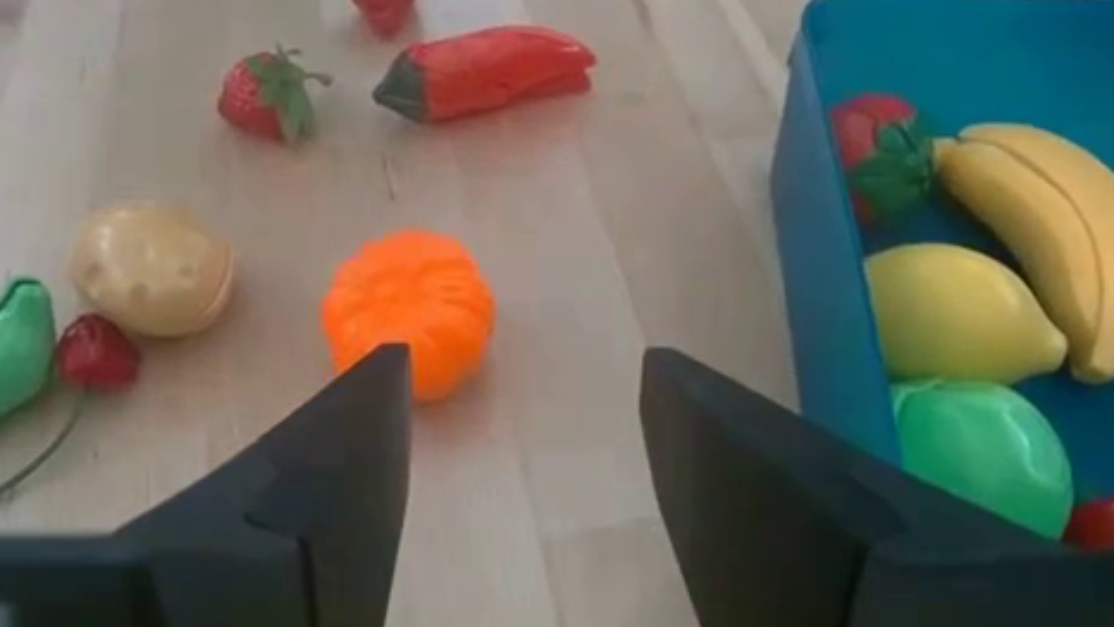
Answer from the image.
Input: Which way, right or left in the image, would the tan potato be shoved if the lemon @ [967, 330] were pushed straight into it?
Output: Left.
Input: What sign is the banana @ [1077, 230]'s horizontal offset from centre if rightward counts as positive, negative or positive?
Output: Positive.
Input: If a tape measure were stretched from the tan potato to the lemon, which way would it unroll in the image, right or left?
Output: Right.
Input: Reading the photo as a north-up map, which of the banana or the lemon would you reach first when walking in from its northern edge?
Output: The banana.
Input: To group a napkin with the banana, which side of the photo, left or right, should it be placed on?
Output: Right.
